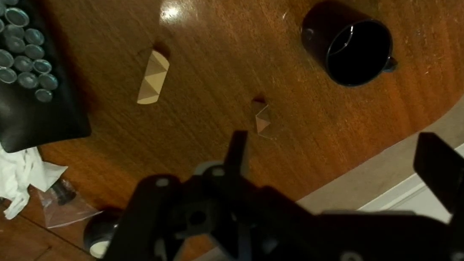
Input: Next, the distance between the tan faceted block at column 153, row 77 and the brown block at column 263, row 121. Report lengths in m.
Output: About 0.163 m apart.
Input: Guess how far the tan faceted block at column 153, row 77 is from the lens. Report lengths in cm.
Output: The camera is 38.2 cm from the tan faceted block at column 153, row 77.
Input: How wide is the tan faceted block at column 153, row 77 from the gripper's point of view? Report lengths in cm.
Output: My estimate is 2.3 cm.
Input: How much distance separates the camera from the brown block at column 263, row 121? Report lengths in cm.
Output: It's roughly 45.9 cm from the lens.
